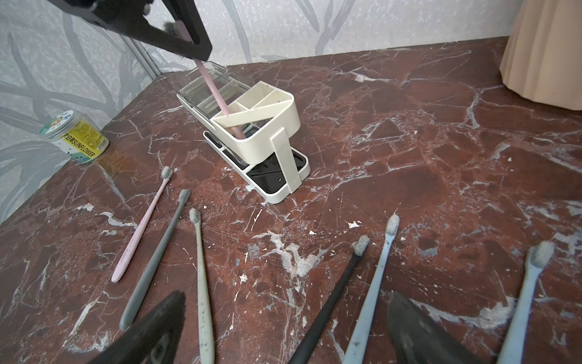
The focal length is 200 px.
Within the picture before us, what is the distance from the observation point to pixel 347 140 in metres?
0.32

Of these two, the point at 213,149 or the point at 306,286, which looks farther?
the point at 213,149

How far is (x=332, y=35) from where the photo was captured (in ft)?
1.56

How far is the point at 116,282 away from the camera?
283 millimetres

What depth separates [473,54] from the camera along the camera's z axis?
0.36 m

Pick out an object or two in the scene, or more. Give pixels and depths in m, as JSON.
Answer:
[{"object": "pale blue toothbrush", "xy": [374, 283], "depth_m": 0.200}, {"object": "toothbrush holder", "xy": [283, 117], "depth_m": 0.217}, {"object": "black toothbrush", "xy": [330, 299], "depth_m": 0.204}, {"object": "pink toothbrush", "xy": [217, 94], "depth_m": 0.222}]

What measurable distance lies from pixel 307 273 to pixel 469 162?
23.5 centimetres

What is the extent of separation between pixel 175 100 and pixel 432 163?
0.60 m

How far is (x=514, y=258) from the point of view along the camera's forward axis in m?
0.19

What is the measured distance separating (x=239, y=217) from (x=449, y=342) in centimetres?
25.5

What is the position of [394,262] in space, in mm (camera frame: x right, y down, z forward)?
(115, 77, 211)

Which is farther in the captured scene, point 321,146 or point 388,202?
point 321,146

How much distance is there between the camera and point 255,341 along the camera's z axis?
204 mm

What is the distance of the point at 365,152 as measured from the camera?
30.1 centimetres

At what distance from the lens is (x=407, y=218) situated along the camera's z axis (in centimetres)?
23.2

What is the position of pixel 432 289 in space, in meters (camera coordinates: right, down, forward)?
(0.139, 0.093, 0.191)

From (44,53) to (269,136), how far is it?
2.289ft

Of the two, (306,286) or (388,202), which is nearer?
(306,286)
